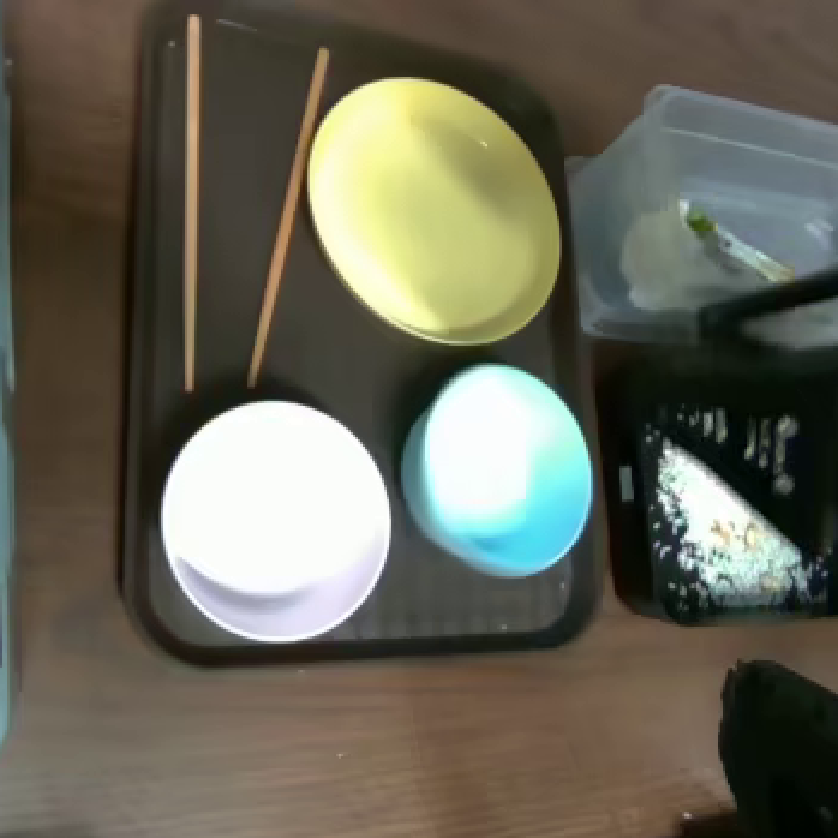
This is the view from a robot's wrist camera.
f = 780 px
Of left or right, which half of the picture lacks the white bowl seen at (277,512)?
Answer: right
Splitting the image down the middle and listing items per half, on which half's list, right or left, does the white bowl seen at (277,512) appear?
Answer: left
